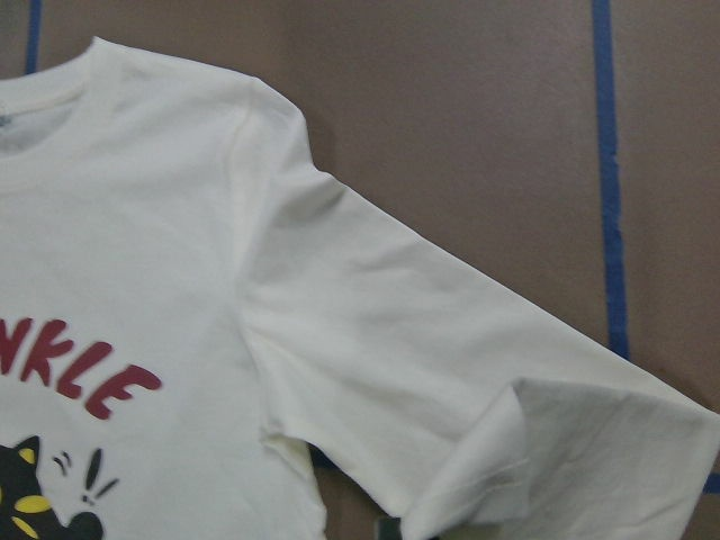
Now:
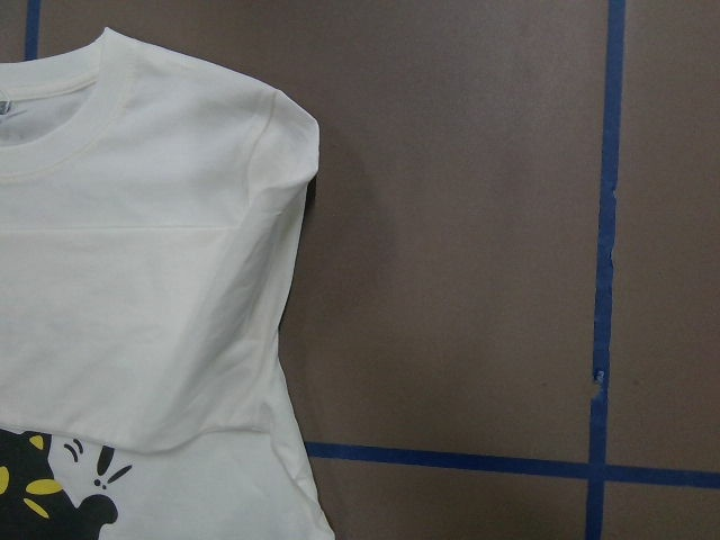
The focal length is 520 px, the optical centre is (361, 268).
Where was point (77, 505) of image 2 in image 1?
[64, 524]
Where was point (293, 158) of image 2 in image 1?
[274, 144]
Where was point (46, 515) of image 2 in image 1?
[35, 535]
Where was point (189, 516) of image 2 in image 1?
[176, 534]
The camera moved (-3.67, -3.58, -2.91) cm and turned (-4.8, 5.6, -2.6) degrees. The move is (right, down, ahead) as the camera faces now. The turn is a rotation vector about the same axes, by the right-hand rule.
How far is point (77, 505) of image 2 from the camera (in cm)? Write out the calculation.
Match in image 1: (64, 524)
Lens distortion: small
With the camera's turn undone = (64, 524) rotated by (4.8, -5.6, 2.6) degrees = (-6, 471)
Shift in x = -6 - 77 = -83 px
Pixels from centre = -6 - 361 = -367 px
Depth = (focal length · move right - pixels from centre · move ahead) / shift = (520 · (-3.67) - (-367) · (-2.91)) / (-83) = (-1908.4 - 1067.97) / (-83) = -2976.37 / (-83) = 35.9 cm
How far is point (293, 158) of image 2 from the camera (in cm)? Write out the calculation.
Match in image 1: (274, 144)
Lens distortion: small
With the camera's turn undone = (274, 144) rotated by (4.8, -5.6, 2.6) degrees = (225, 88)
Shift in y = 88 - 158 = -70 px
Pixels from centre = 88 - 268 = -180 px
Depth = (focal length · move down - pixels from centre · move ahead) / shift = (520 · (-3.58) - (-180) · (-2.91)) / (-70) = (-1861.6 - 523.8) / (-70) = -2385.4 / (-70) = 34.1 cm
